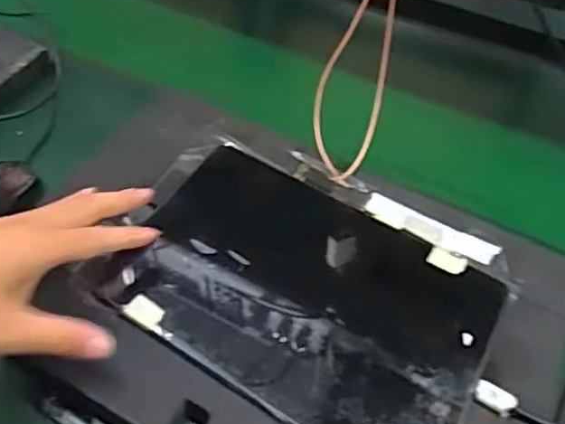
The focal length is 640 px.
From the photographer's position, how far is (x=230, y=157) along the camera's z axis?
1.712ft

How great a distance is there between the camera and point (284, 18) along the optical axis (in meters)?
0.833

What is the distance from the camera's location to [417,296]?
82.6 cm

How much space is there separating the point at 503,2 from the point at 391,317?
416mm

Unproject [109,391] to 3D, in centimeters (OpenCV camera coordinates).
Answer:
(-10.9, 10.8, 42.2)

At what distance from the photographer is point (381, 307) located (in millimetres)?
842

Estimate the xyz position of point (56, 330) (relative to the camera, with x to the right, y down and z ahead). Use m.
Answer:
(-0.133, 0.067, 0.390)

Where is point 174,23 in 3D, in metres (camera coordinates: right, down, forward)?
(-0.128, -0.224, 0.722)

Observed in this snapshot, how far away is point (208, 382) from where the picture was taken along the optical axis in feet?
1.403

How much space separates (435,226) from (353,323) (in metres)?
0.373

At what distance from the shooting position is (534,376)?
1.464ft

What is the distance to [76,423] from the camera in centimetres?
42.7

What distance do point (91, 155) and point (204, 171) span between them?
0.114 m

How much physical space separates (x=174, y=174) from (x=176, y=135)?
49 millimetres

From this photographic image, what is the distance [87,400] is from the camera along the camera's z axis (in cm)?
42.7

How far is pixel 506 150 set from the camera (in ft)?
2.052
